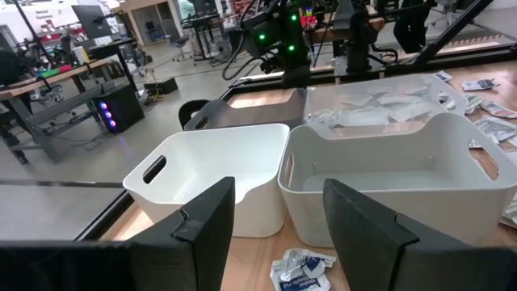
(1) Estimate how far the packet seen at <300, 271> sits to the left or right of the gripper tips. (in inches) Tell me briefly.
Solution: Close to 1.2 inches right.
(2) How far forward, along the gripper's axis, is the packet seen at <300, 271> from the tips of the jaws (inches)? Tell me briefly.
Solution: About 4.1 inches, forward only.
(3) For the packet seen at <300, 271>, give the up-or-down offset from the gripper's boresight in the wrist image. (in inches) Tell me briefly.
Solution: About 5.8 inches down.
